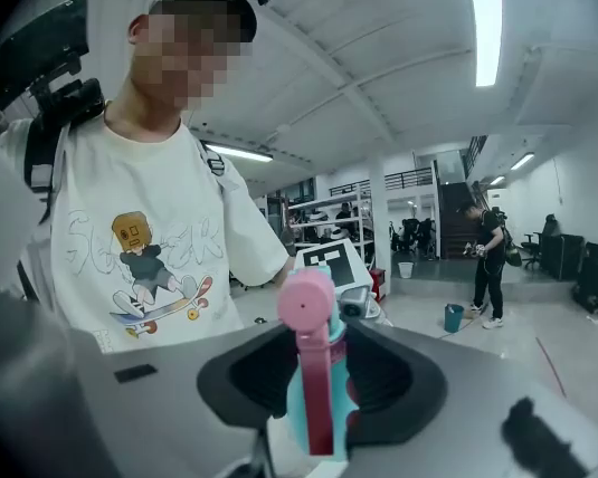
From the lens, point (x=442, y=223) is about 3.4 m away.
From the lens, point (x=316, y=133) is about 2.5 m away.
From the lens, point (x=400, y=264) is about 2.8 m away.
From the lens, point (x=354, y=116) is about 2.0 m away.
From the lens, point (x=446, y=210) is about 3.4 m away.
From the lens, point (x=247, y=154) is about 2.5 m away.
